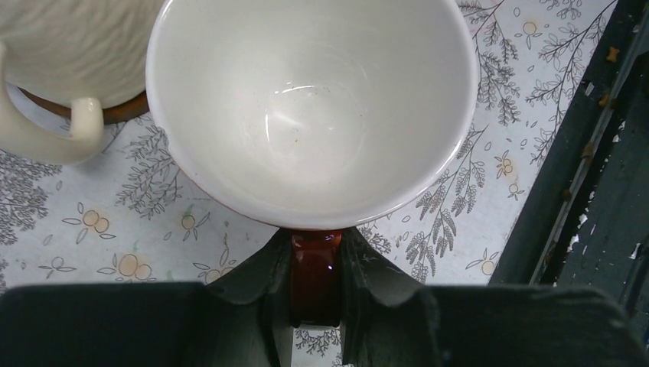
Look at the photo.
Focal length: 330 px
(1) Let me know the depth of the black base rail @ (597, 191). Answer in inches.
Solution: Around 8.1 inches
(2) How far into the scene is pixel (381, 27), counting from the camera? Answer in inches.
Solution: Around 5.3 inches
(3) If I'm looking through this camera, how far away is the dark red cup @ (312, 107)? Answer in inches.
Solution: Around 6.1 inches
(4) I'd like the distance from the camera to pixel (112, 103). Answer in inches.
Solution: Around 7.3 inches
